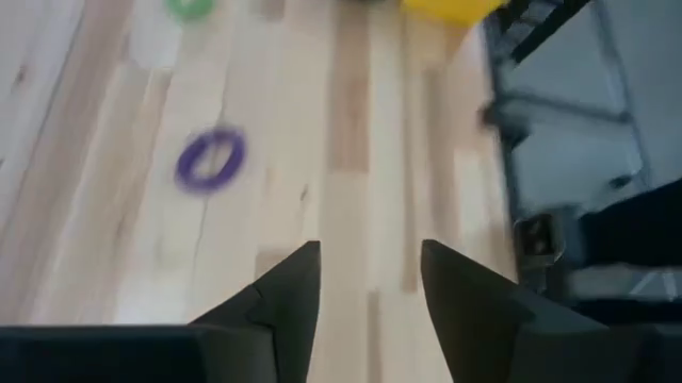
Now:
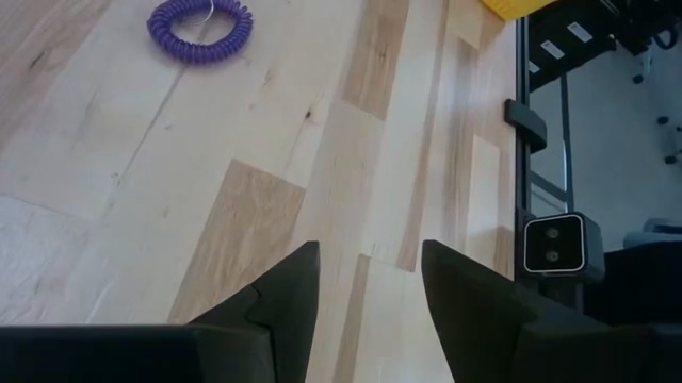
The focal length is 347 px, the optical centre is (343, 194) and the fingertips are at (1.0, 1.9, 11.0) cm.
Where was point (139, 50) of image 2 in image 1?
[175, 193]
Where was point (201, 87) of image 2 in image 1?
[223, 204]
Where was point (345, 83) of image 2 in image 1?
[329, 156]
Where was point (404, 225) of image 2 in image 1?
[402, 254]
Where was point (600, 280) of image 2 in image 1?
[581, 257]
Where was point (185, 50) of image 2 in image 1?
[204, 181]
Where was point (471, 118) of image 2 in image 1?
[447, 138]
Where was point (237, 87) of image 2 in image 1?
[247, 193]
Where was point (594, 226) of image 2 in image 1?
[569, 212]
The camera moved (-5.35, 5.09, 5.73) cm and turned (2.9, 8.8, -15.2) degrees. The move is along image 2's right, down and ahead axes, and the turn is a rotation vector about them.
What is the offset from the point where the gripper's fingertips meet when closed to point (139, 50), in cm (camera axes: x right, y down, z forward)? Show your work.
Match in image 1: (175, 193)
Lens distortion: small
Without the rotation = (175, 193) rotated by (-2.9, -8.8, 15.2) degrees = (109, 156)
Shift in y = 156 − 50 = 106 px
Pixels from centre = 156 − 194 = -38 px
Depth = (focal length × move down − pixels from centre × move ahead) / shift = (347 × 5.09 − (-38) × 5.73) / 106 = (1766.23 − (-217.74)) / 106 = 1983.97 / 106 = 18.7 cm
Right of the camera ≈ -11.1 cm
Down from the camera ≈ -8.0 cm
Offset = (right, down, depth) − fingertips = (-11.1, -8.0, 18.7) − (1.0, 1.9, 11.0) = (-12.1, -9.9, 7.7) cm
Between the fingers? no
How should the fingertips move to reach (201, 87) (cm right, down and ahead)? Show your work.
Match in image 1: (223, 204)
Lens distortion: small
Without the rotation = (223, 204) rotated by (-2.9, -8.8, 15.2) degrees = (159, 181)
Shift in y = 181 − 87 = 94 px
Pixels from centre = 181 − 194 = -13 px
Depth = (focal length × move down − pixels from centre × move ahead) / shift = (347 × 5.09 − (-13) × 5.73) / 94 = (1766.23 − (-74.49)) / 94 = 1840.72 / 94 = 19.6 cm
Right of the camera = (x − centre x) × depth / focal length = (201 − 343) × 19.6 / 347 = -8.0 cm
Down from the camera = (y − centre y) × depth / focal length = (87 − 194) × 19.6 / 347 = -6.0 cm
Offset = (right, down, depth) − fingertips = (-8.0, -6.0, 19.6) − (1.0, 1.9, 11.0) = (-9.0, -7.9, 8.6) cm
Between the fingers? no
